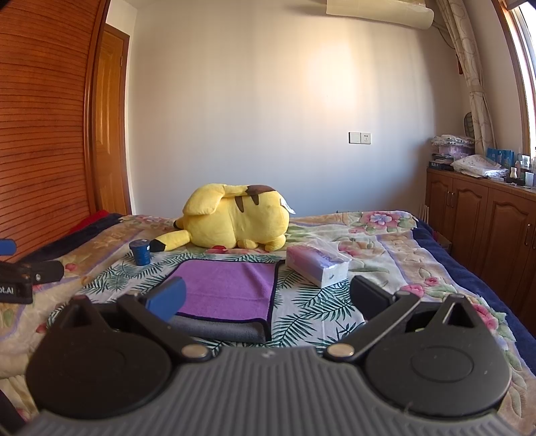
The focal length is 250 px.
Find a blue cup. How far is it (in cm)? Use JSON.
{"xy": [140, 246], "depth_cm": 64.0}
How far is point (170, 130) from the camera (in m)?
1.760
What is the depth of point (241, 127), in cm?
171.7
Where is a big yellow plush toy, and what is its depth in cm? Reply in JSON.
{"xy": [246, 217], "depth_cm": 82.3}
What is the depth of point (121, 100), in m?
1.642
